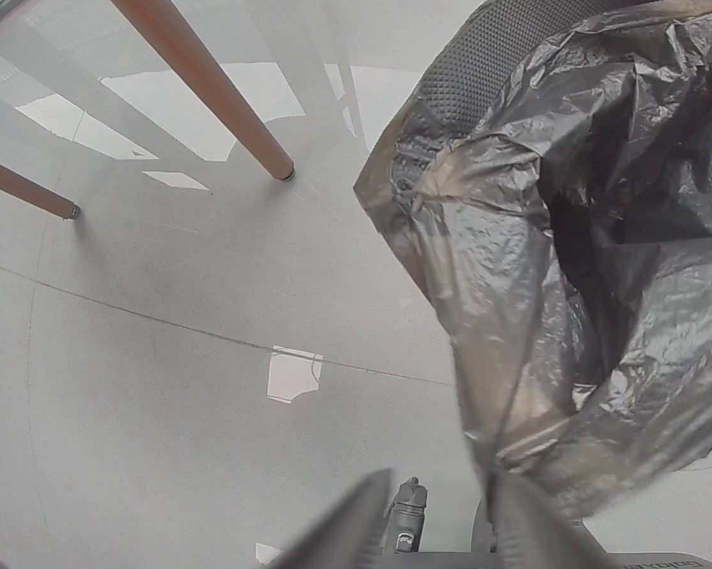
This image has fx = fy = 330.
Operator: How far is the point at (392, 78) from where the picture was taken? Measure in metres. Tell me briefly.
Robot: The point at (392, 78) sits about 0.372m away.
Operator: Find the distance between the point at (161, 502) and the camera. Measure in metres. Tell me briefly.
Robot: Close to 0.382m.
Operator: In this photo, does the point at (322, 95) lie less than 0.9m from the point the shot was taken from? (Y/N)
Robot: Y
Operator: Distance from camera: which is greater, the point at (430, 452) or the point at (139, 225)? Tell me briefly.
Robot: the point at (139, 225)
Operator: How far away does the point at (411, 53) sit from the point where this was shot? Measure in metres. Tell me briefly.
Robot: 0.372m from the camera.
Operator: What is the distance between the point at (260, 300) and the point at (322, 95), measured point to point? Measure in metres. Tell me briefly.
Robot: I get 0.257m.
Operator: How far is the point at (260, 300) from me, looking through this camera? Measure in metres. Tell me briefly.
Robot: 0.373m.
